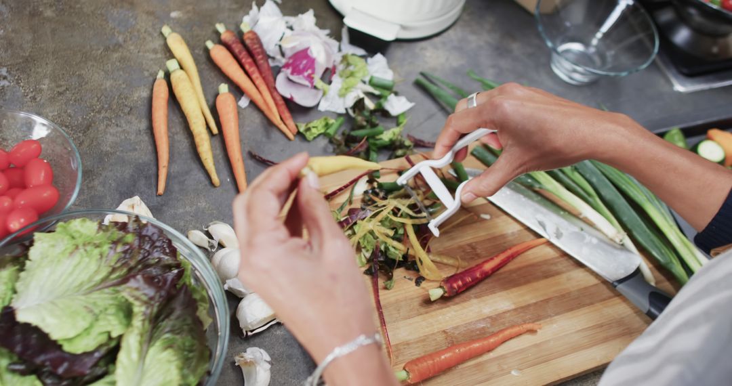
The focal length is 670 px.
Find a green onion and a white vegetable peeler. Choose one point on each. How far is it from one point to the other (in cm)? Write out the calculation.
Green onion: at (633, 221), depth ≈ 70.0 cm
White vegetable peeler: at (438, 183), depth ≈ 63.8 cm
Gap in the image plane ≈ 21.3 cm
Depth gap = 70.0 - 63.8 = 6.2 cm
Straight-line distance = √(gap in the image plane² + depth gap²) = √(21.3² + 6.2²) = 22.2 cm
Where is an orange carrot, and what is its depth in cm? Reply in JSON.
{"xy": [161, 128], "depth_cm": 68.4}
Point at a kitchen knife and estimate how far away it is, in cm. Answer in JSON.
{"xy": [581, 244], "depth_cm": 68.4}
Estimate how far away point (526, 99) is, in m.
0.577
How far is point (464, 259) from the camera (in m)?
0.676
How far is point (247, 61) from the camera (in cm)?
75.2
